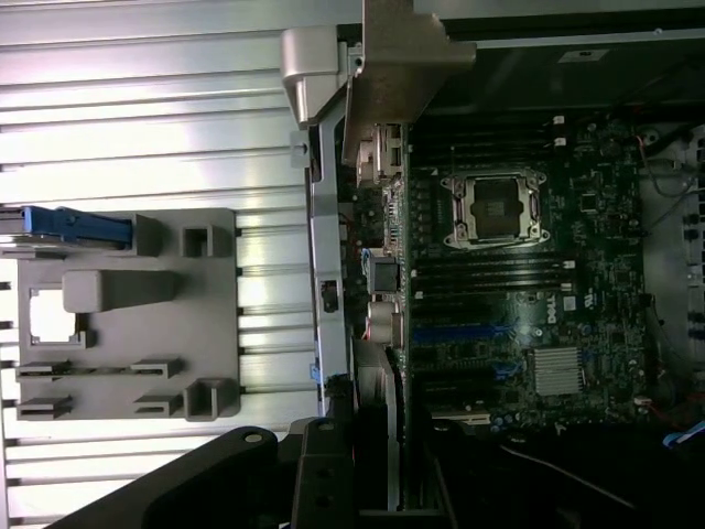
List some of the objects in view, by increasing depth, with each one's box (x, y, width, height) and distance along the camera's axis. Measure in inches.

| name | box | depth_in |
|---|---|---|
| silver CPU chip | [441, 169, 109, 81] | 16.3 |
| green computer motherboard | [384, 126, 266, 305] | 16.4 |

